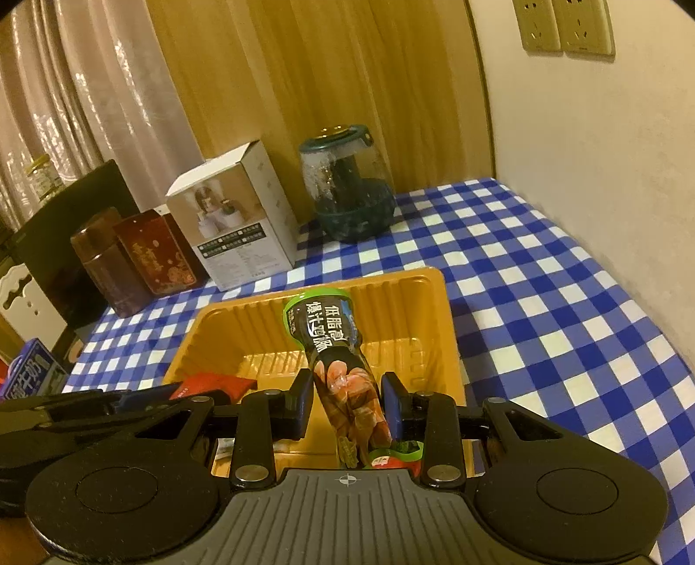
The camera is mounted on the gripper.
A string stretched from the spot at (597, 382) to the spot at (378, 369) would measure 21 cm.
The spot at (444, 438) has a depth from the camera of 7 cm.
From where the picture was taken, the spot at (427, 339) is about 29 cm away.
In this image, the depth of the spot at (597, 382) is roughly 22 cm.
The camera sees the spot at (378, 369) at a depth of 30 cm.
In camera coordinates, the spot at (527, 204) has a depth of 46 cm.
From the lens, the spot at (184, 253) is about 50 cm away.
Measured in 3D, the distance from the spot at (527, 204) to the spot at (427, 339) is 33 cm.
